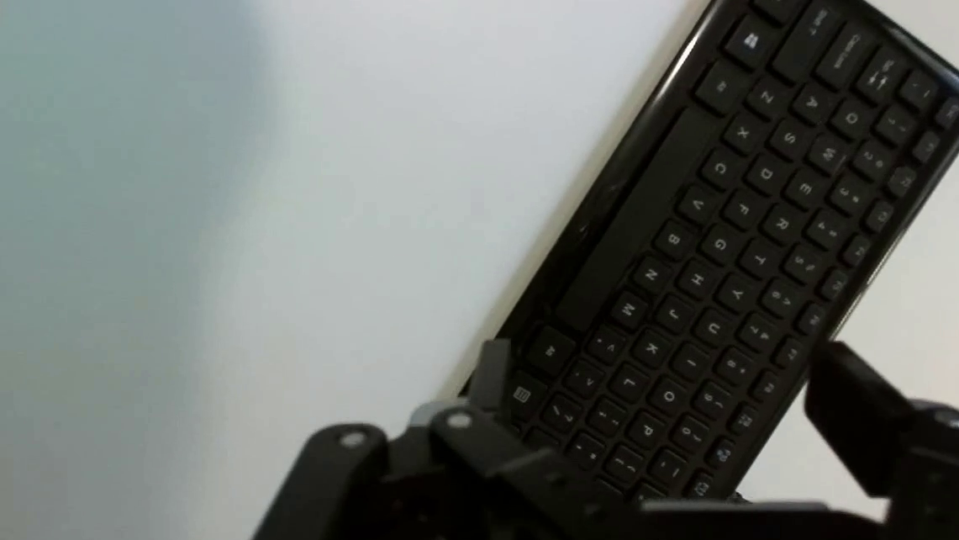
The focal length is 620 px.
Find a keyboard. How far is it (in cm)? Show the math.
Pixel: (808, 119)
Edges: (607, 163), (843, 321)
Apparent size = √((843 − 607)² + (321 − 163)²) = 284 px
Real size ≈ 13.5 cm
Depth = focal length × real size / apparent size = 620 × 13.5 / 284 = 29.5 cm
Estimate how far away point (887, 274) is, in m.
0.315
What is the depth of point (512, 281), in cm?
28.9
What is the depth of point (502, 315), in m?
0.290
